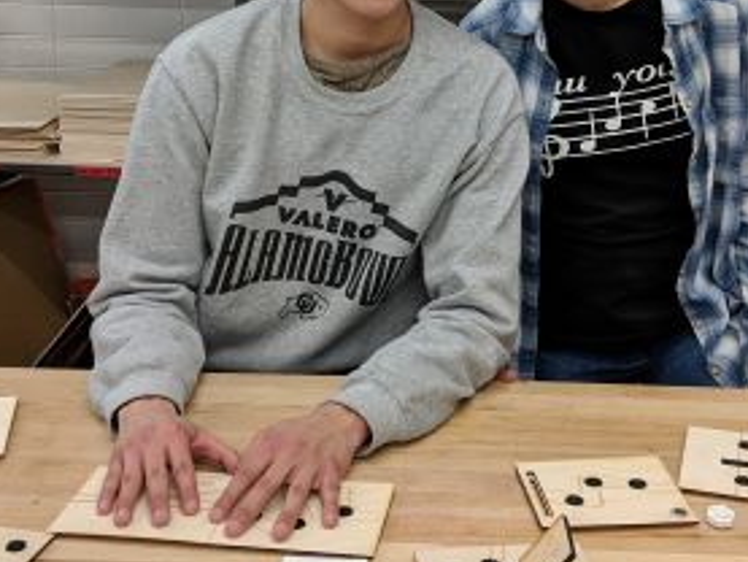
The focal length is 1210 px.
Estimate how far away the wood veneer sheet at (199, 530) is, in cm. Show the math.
Opposite edges: (69, 500), (386, 521)
True span ~ 27.1 cm
Span in pixels = sqrt((386 - 69)**2 + (521 - 500)**2) = 318 px
Depth = focal length * true span / span in pixels = 1210 * 27.1 / 318 = 103.1 cm
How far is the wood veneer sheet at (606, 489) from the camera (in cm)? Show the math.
Opposite edges: (525, 496), (680, 489)
True span ~ 14.1 cm
Span in pixels = sqrt((680 - 525)**2 + (496 - 489)**2) = 155 px
Depth = focal length * true span / span in pixels = 1210 * 14.1 / 155 = 110.1 cm
